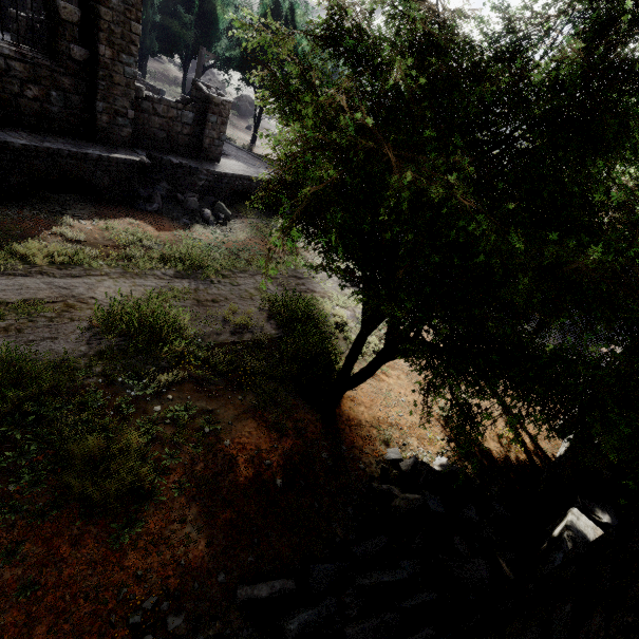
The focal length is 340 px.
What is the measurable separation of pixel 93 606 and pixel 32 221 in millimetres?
9602

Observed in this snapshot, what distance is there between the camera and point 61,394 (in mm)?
5359

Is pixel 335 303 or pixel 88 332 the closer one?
pixel 88 332

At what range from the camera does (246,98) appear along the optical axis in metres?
48.4

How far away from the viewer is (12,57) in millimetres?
9617

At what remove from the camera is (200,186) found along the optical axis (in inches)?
583

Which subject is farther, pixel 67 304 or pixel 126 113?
pixel 126 113

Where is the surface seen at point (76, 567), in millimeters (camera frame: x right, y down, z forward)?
(-2655, 2718, 3752)

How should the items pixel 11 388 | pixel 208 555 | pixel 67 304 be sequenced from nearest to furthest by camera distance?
pixel 208 555 → pixel 11 388 → pixel 67 304

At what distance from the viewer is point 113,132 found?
40.9ft

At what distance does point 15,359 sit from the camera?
17.8ft

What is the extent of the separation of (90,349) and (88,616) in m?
4.08

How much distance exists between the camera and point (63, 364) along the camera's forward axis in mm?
5729

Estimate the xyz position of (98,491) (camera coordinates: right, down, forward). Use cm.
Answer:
(-275, 215, 426)

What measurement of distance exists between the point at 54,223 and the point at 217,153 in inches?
369

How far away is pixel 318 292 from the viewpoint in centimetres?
1250

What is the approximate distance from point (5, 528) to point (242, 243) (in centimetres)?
1137

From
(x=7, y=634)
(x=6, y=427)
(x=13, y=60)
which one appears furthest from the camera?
(x=13, y=60)

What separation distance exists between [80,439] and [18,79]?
11735 millimetres

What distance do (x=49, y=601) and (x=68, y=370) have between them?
3353 millimetres

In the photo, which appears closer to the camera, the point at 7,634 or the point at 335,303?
the point at 7,634

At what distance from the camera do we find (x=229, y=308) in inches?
360

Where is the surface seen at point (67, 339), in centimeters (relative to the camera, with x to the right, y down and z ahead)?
(-454, 36, 612)
